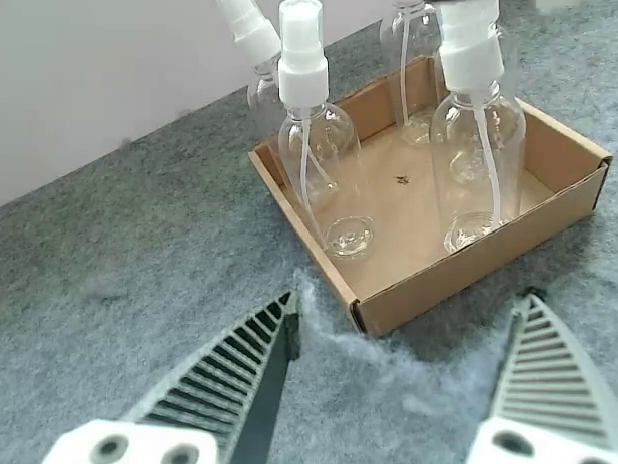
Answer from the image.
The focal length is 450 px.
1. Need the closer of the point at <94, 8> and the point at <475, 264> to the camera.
The point at <475, 264> is nearer.
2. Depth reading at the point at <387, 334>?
Around 24.0 centimetres.
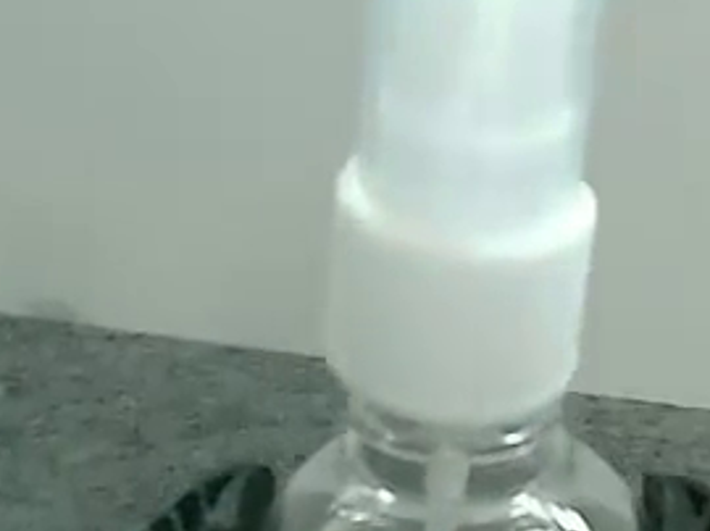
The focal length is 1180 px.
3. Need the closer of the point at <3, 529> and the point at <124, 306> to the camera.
The point at <3, 529> is nearer.
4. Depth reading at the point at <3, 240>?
Around 33.6 centimetres.
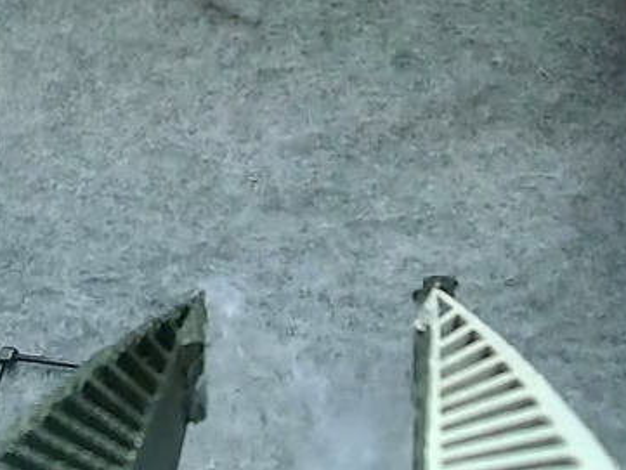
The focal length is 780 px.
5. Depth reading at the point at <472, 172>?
Around 24.3 centimetres.
